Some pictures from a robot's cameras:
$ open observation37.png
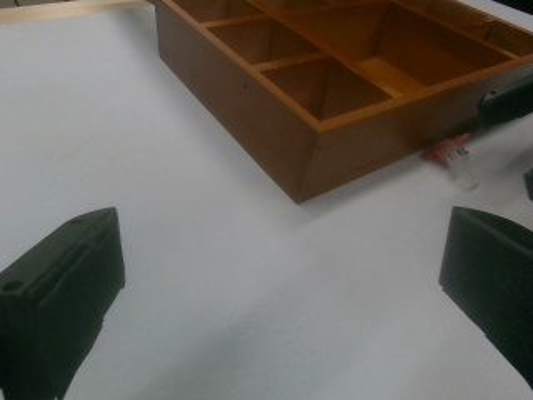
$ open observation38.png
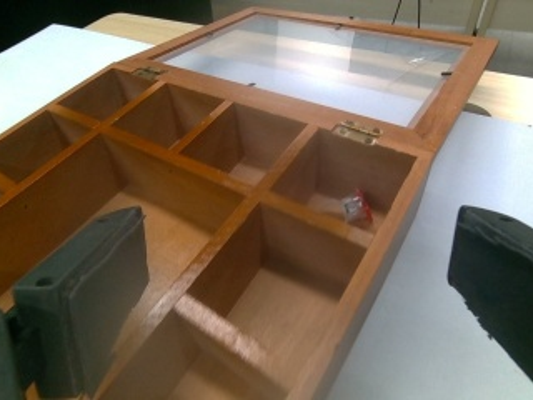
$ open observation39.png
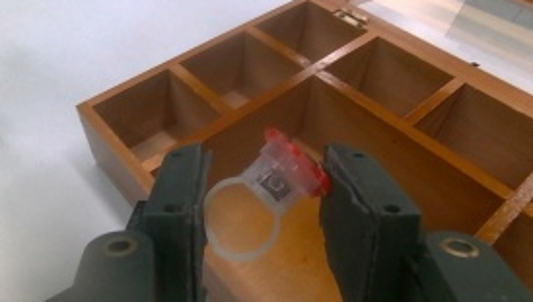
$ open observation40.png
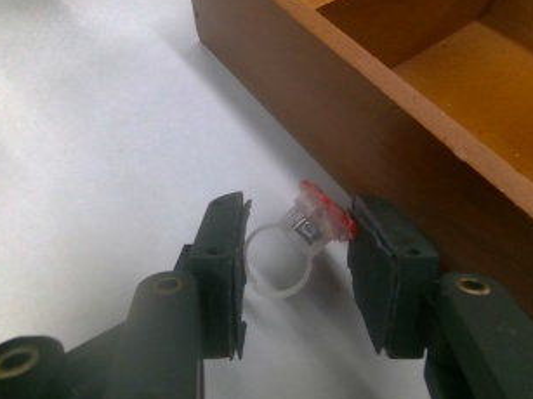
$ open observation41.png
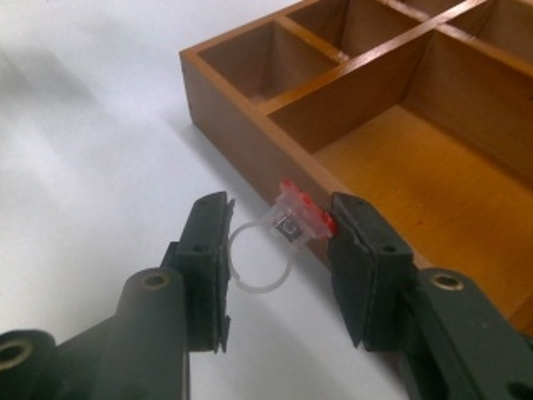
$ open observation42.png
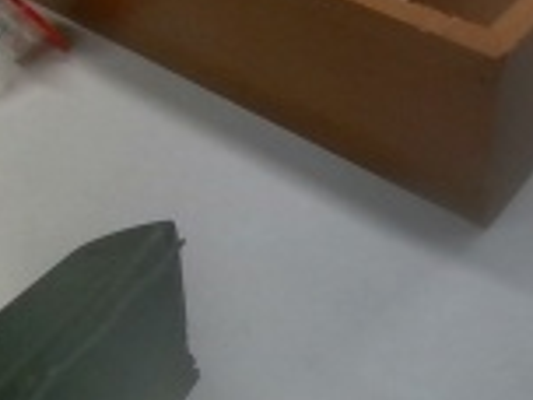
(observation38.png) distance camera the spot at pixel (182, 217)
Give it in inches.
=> 9.5 inches
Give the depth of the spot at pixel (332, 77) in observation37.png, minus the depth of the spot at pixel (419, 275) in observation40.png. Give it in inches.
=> 6.5 inches
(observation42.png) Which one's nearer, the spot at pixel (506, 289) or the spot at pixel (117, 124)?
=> The spot at pixel (506, 289)
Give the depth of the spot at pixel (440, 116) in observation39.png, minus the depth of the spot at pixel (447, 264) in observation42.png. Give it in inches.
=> 3.9 inches
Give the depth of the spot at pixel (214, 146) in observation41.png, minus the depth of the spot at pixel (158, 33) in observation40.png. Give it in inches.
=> 1.5 inches
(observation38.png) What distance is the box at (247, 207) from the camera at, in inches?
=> 6.9 inches
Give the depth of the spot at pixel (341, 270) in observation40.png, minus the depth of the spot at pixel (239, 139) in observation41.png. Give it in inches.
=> -2.4 inches
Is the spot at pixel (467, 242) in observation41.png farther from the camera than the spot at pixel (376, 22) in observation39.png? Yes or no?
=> No
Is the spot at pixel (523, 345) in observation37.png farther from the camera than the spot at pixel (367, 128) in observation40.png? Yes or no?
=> No
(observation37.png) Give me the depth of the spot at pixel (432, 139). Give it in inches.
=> 10.1 inches
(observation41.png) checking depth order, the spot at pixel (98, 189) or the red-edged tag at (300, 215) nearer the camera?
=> The red-edged tag at (300, 215)
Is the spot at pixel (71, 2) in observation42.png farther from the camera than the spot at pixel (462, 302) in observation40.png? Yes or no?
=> Yes
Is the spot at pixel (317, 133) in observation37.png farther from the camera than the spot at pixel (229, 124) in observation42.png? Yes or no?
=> No
